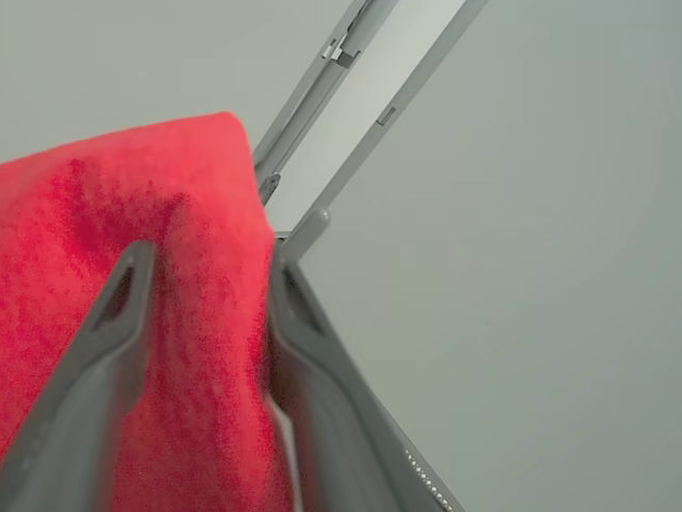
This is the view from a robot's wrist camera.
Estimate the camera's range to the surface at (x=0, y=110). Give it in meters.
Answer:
0.554
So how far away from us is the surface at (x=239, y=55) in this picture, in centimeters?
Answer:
73.3
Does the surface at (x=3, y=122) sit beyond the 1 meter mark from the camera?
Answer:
Nope.
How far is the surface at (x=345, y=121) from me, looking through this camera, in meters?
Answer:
0.796
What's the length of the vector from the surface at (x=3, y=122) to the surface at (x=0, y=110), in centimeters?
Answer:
1.6
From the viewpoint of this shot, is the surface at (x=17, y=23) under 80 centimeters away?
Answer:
Yep.
